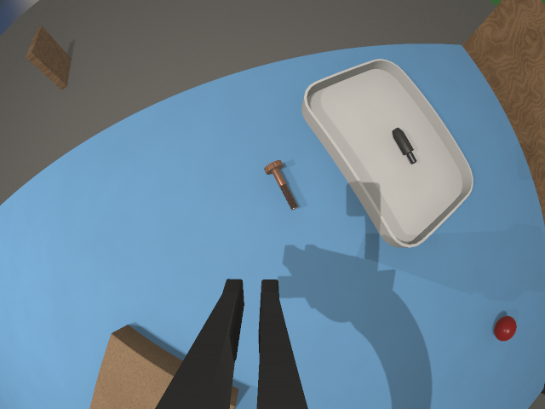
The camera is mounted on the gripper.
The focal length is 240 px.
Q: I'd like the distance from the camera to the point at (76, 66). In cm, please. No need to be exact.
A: Maybe 111cm.
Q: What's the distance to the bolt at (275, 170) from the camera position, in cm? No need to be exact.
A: 23cm or so.
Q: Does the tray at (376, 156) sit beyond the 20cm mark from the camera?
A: yes
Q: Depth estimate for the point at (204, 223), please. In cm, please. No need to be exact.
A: Roughly 24cm from the viewpoint.
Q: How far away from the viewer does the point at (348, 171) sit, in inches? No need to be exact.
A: It's about 9in away.
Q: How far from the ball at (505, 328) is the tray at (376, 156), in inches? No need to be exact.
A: That's roughly 13in.
